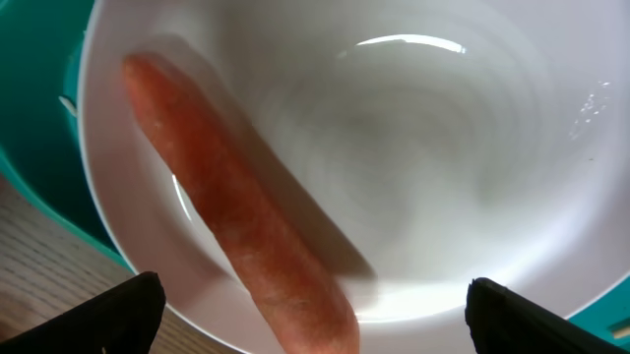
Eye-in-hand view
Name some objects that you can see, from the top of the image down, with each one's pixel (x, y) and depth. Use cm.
- teal plastic container: [41, 41]; 8.7 cm
- white bowl: [428, 147]; 11.2 cm
- orange carrot: [307, 312]; 10.7 cm

